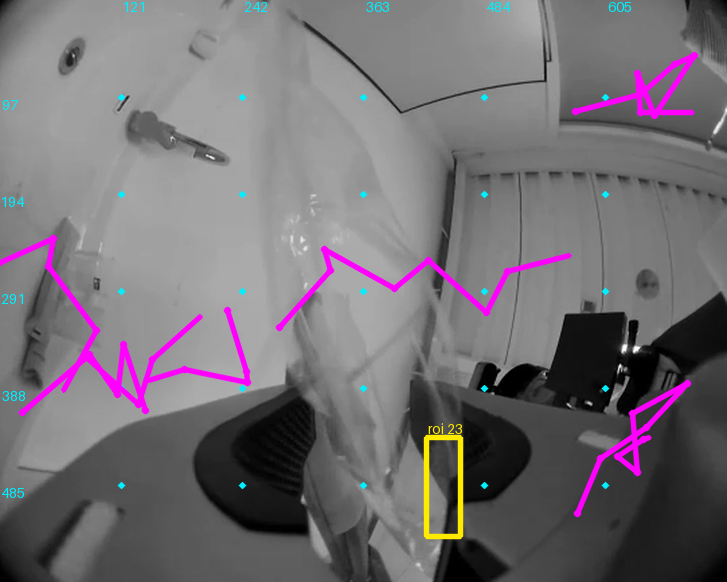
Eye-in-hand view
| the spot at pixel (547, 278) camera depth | 125.7 centimeters. |
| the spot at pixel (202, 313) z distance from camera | 46.0 centimeters. |
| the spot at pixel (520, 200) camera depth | 143.8 centimeters. |
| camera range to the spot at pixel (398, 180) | 109.0 centimeters. |
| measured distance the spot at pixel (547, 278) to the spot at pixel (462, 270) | 70.6 centimeters. |
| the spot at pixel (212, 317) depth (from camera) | 48.3 centimeters. |
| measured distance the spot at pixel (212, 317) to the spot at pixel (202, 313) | 3.2 centimeters. |
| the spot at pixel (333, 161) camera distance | 72.9 centimeters. |
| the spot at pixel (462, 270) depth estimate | 166.9 centimeters. |
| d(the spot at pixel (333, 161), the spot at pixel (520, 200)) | 170.2 centimeters. |
